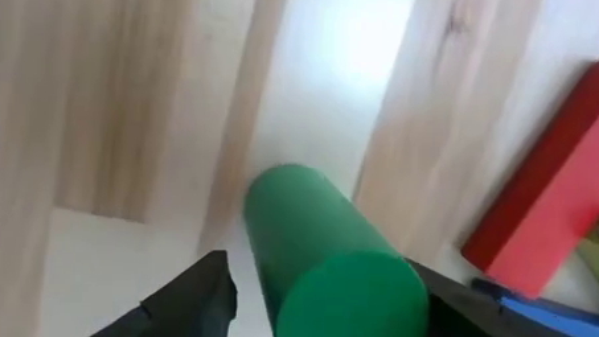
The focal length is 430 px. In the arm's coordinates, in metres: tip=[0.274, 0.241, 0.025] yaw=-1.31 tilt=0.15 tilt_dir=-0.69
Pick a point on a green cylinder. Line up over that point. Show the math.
Green cylinder: pixel (329, 274)
Where the gripper would land: (310, 269)
Offset right in the picture ≈ -0.004 m
Offset up in the picture ≈ 0.015 m
Picture right, in the arm's axes = (cos(yaw), sin(yaw)) = (cos(-1.31), sin(-1.31)) = (0.258, -0.966)
Picture up, in the arm's axes = (-sin(yaw), cos(yaw)) = (0.966, 0.258)
Move = offset right × picture right + offset up × picture up = -0.004 × (0.258, -0.966) + 0.015 × (0.966, 0.258) = (0.013, 0.008) m
Goal = tip + move = (0.274, 0.241) + (0.013, 0.008) = (0.287, 0.249) m
Length of the move = √(0.013² + 0.008²) = 0.015 m
Lined up to begin with (within 0.02 m)? 0.015 < 0.02, so yes
